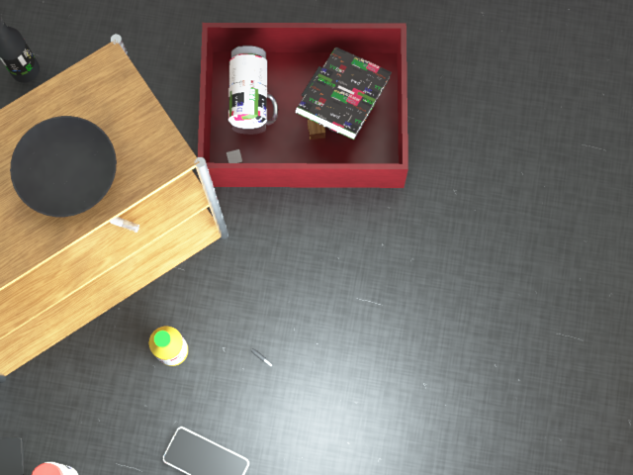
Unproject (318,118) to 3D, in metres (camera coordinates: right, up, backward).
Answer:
(0.005, 0.225, -2.126)

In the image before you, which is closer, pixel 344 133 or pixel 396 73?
pixel 344 133

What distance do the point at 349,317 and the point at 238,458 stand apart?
34.2 centimetres

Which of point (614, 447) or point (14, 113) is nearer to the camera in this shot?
point (14, 113)

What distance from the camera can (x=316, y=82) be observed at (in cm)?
216.6

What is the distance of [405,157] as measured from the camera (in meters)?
2.137

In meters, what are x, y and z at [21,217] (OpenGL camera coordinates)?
(-0.463, 0.032, -1.765)

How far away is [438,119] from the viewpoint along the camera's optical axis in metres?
2.283

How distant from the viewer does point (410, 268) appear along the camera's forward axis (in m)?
2.206

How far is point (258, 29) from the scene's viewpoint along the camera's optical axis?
221.3 cm

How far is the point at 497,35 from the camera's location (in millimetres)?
2329

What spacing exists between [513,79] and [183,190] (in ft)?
2.447

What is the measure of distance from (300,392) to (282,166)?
431mm

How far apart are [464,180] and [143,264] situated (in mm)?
657

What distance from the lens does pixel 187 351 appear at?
85.07 inches

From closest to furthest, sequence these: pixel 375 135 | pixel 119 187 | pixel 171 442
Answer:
1. pixel 119 187
2. pixel 171 442
3. pixel 375 135

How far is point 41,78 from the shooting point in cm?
231.0
